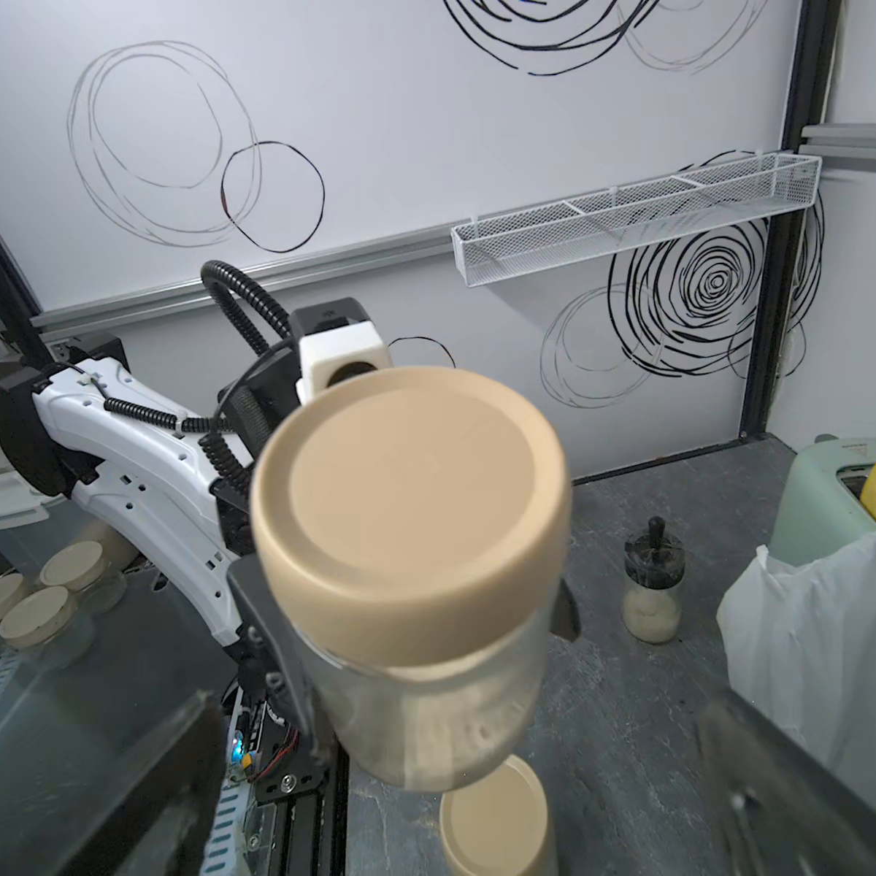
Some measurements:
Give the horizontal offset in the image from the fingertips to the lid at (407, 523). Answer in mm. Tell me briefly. Best guess: 14 mm to the left.
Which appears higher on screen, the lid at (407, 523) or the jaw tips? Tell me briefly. The lid at (407, 523) is higher in the 2D image.
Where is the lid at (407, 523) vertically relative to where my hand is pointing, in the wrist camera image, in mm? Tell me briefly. 22 mm up in the wrist view.
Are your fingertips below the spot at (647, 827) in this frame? No.
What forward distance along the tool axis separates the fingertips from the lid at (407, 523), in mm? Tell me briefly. Around 28 mm to go.
